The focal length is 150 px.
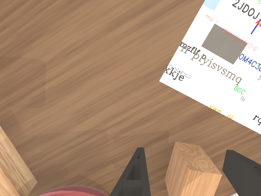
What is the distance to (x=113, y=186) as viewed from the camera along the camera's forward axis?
180mm

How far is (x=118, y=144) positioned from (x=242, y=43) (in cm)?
15.2

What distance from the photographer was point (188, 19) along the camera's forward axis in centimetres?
13.2

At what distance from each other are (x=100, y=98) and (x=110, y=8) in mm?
81

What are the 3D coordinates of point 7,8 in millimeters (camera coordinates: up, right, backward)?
(76, -105, -132)

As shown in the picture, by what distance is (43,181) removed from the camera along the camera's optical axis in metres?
0.180

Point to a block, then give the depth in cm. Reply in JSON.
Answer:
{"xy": [191, 171], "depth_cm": 12.3}

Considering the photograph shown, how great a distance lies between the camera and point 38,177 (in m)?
0.178

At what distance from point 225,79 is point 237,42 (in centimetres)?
3.4

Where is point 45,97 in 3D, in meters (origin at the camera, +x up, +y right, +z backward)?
(0.000, -0.084, -0.153)

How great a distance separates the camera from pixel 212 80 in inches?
5.72

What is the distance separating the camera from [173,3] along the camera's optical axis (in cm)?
12.9

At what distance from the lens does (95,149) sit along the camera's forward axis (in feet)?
0.549

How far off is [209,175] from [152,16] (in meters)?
0.140

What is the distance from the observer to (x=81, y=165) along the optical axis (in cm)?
17.3
